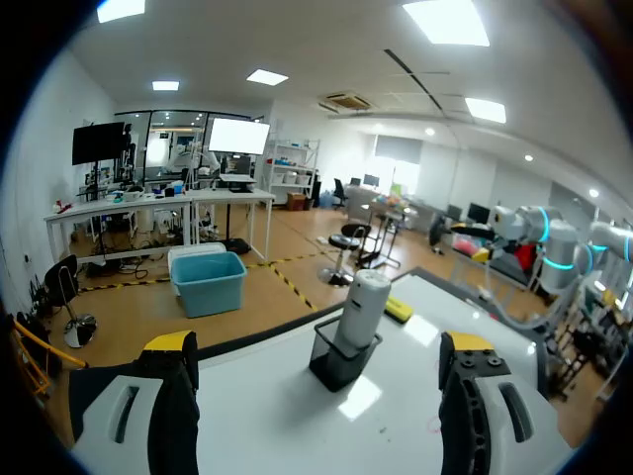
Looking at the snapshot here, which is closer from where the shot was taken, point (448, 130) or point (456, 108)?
point (456, 108)

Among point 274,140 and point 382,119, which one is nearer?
point 382,119

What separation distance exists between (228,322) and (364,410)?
133.4 cm

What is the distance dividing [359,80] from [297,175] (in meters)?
2.705

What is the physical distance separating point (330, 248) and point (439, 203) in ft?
10.024

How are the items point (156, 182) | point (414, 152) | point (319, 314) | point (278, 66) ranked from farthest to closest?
1. point (414, 152)
2. point (156, 182)
3. point (278, 66)
4. point (319, 314)

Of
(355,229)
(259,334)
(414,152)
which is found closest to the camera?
(259,334)

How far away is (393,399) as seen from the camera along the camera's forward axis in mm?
265

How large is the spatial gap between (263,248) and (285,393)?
238.8cm

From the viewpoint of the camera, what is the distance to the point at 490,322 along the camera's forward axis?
48.7 centimetres

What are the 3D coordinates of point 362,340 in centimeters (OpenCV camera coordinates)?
(5.3, 12.4, 24.7)

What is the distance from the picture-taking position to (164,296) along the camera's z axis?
1.338 metres

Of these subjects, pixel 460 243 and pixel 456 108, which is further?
pixel 456 108

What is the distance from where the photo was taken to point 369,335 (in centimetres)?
24.7

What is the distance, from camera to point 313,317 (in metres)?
0.449

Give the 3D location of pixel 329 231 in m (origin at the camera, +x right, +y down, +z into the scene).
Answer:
(0.148, -0.245, 3.718)

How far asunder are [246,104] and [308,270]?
4.807m

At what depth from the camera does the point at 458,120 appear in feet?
8.811

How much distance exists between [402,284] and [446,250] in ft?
13.953

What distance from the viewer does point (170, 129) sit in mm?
3724

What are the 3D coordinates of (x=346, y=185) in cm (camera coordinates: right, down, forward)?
(69.2, -163.6, 559.5)

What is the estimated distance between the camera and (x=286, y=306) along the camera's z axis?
5.378ft

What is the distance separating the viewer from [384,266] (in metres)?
2.726
